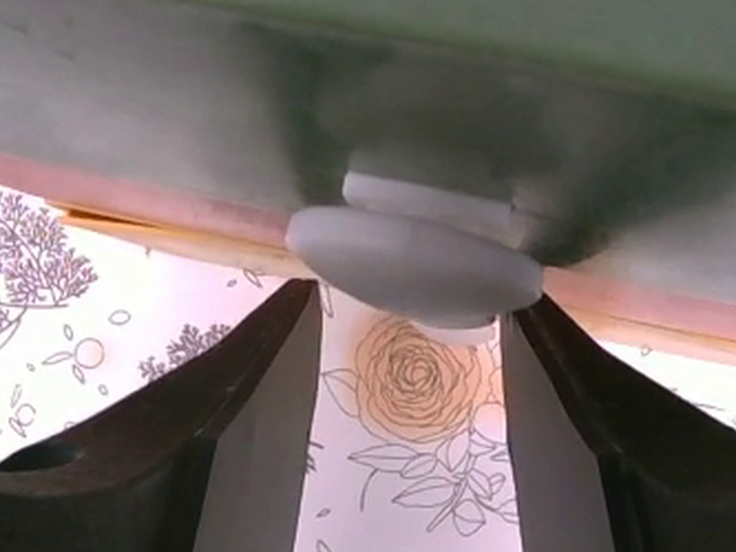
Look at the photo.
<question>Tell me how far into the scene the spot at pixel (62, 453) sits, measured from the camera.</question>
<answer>About 0.079 meters from the camera.</answer>
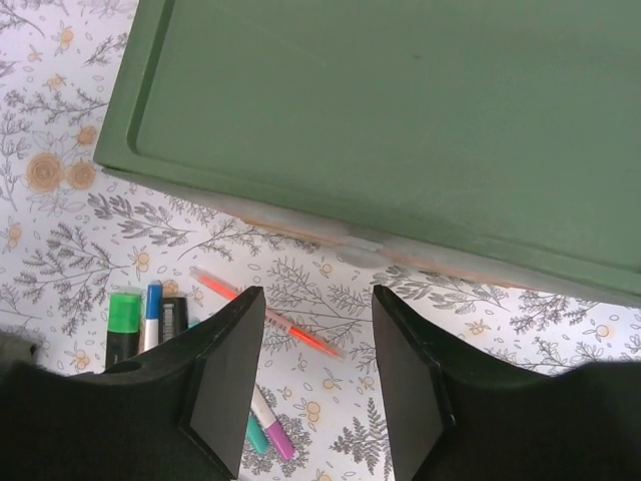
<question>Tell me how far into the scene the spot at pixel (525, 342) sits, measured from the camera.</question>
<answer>About 0.313 meters from the camera.</answer>
